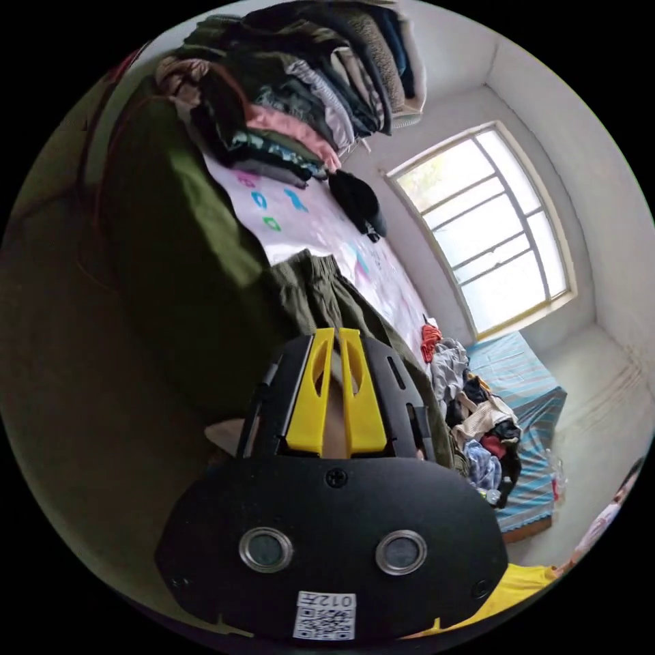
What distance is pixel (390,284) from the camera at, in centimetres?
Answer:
110.9
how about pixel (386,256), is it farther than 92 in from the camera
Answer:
no
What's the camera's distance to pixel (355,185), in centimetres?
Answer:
101.2
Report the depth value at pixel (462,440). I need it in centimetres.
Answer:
81.5
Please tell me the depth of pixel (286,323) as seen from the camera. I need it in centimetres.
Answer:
28.7
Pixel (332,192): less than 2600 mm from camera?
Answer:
yes
